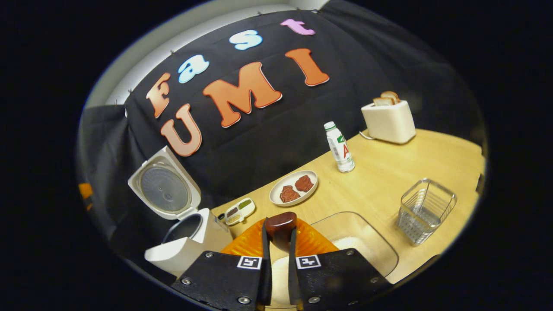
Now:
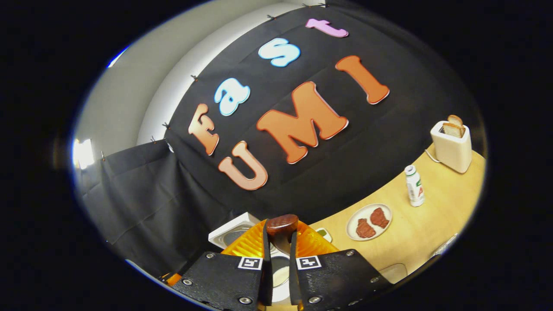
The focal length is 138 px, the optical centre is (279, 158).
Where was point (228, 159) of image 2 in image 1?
[171, 121]
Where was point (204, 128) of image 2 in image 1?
[160, 93]
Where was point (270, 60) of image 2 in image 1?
[235, 45]
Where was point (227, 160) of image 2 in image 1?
[170, 123]
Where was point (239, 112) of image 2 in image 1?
[193, 81]
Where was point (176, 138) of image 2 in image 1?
[134, 103]
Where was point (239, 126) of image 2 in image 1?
[189, 91]
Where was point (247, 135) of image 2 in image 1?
[193, 99]
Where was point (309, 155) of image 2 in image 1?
[242, 121]
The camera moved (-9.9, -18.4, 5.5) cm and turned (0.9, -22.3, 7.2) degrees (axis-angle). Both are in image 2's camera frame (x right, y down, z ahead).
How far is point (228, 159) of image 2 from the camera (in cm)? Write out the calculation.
Match in image 1: (171, 121)
Lens distortion: too large to triangulate
Depth by eye ≈ 83.9 cm
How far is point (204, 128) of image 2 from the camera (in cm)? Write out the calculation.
Match in image 1: (160, 93)
Lens distortion: too large to triangulate
Depth by eye ≈ 81.8 cm
